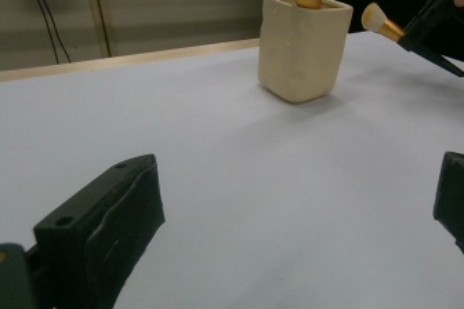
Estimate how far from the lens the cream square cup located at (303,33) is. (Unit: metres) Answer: 0.308 m.
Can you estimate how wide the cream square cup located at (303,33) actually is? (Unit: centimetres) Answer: 9.7 cm.
